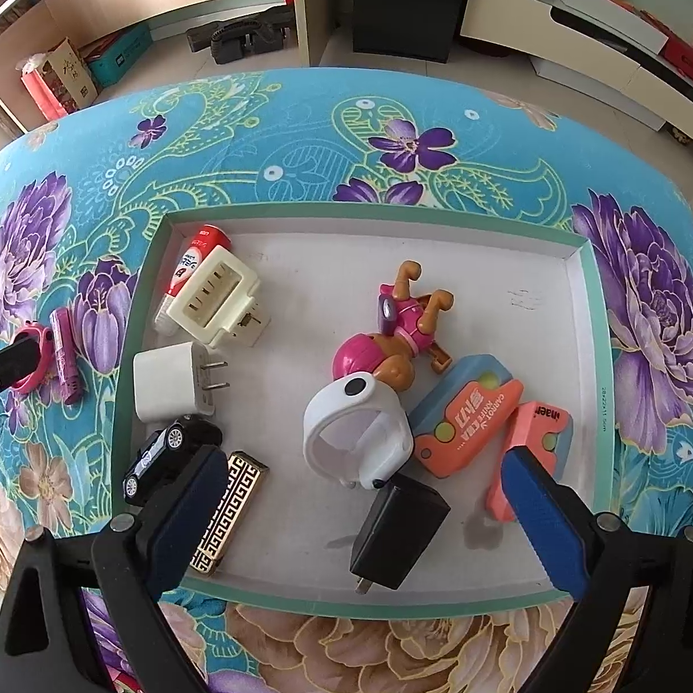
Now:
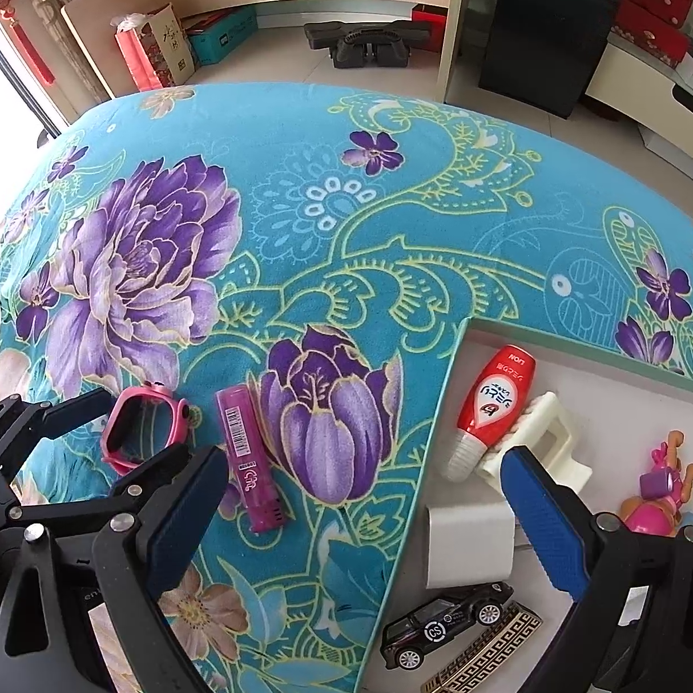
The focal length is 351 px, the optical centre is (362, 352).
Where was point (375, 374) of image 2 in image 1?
[132, 277]
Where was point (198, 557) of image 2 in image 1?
[44, 438]
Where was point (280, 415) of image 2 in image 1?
[82, 320]
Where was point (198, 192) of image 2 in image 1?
[51, 196]
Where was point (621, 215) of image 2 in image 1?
[359, 102]
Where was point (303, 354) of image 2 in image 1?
[95, 278]
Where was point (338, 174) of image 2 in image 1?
[124, 155]
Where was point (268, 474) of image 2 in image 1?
[71, 359]
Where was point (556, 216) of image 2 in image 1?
[280, 124]
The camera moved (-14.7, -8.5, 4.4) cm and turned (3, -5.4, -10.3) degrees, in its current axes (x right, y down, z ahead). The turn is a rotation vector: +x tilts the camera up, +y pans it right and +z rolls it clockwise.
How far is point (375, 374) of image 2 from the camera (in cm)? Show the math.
Match in image 1: (132, 277)
Lens distortion: too large to triangulate
Estimated depth ≈ 19.0 cm
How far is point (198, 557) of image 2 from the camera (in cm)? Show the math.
Match in image 1: (44, 438)
Lens distortion: too large to triangulate
Estimated depth ≈ 16.0 cm
